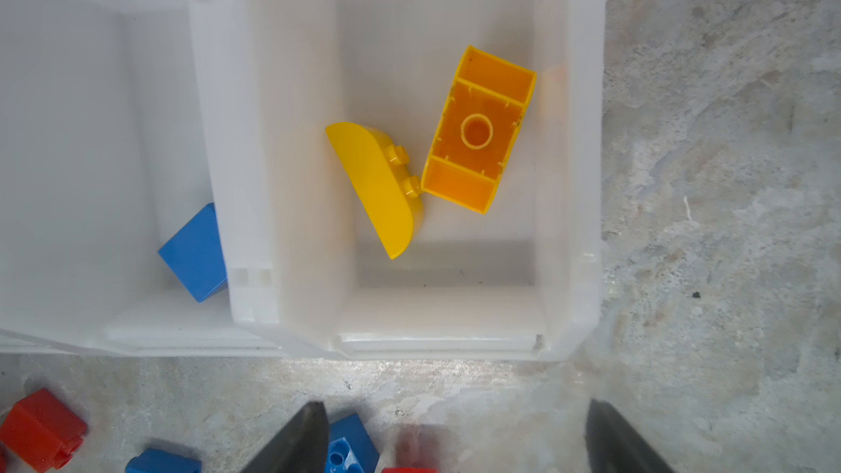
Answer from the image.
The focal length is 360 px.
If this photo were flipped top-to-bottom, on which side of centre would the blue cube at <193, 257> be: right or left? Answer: left
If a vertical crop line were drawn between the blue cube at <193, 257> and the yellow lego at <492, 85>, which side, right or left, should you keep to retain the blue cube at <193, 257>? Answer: left
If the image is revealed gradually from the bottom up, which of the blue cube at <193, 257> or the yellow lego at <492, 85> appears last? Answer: the yellow lego
